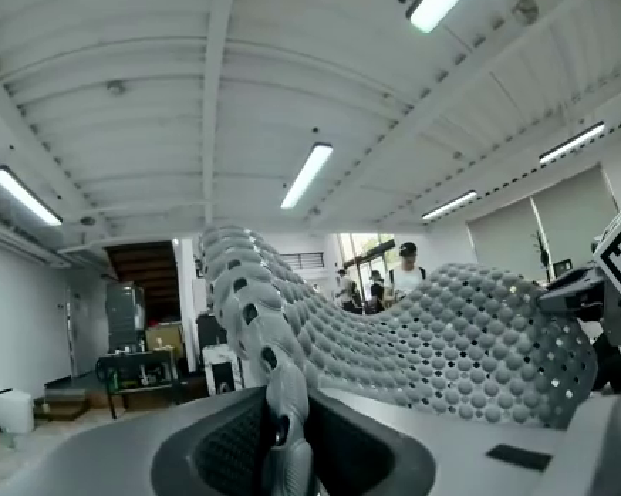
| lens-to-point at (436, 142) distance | 2.48 m |
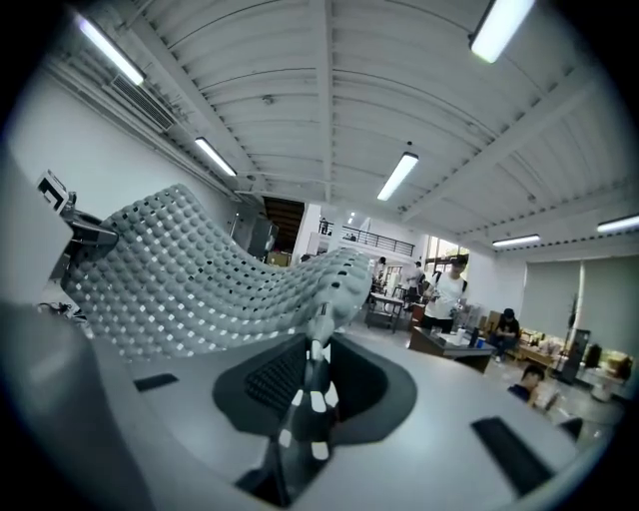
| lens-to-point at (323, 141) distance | 1.61 m |
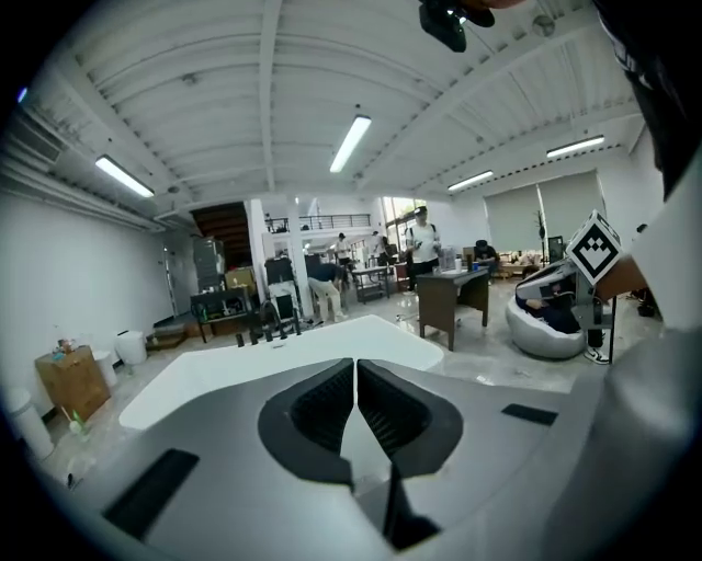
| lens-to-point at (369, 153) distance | 2.42 m |
